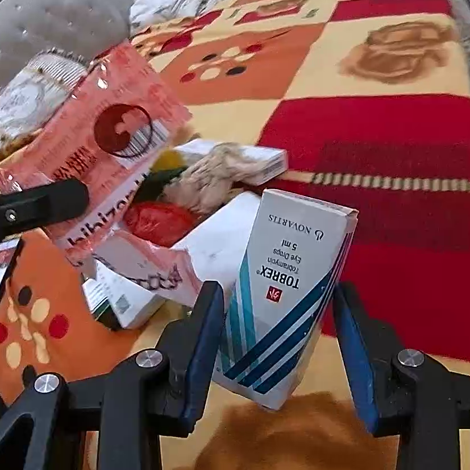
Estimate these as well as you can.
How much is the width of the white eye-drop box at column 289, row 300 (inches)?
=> 1.2 inches
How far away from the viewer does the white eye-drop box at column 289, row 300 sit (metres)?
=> 0.103 metres
